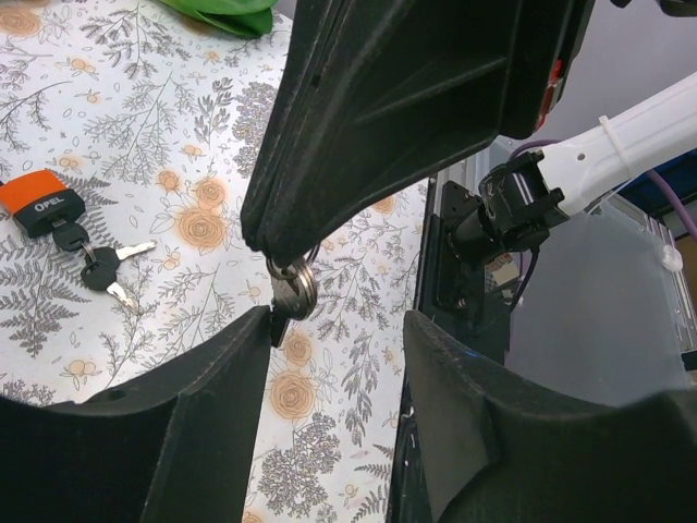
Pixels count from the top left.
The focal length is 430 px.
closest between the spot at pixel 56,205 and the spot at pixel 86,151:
the spot at pixel 56,205
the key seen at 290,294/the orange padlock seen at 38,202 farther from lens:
the orange padlock
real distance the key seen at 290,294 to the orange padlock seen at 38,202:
29 cm
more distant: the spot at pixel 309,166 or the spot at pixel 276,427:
the spot at pixel 276,427
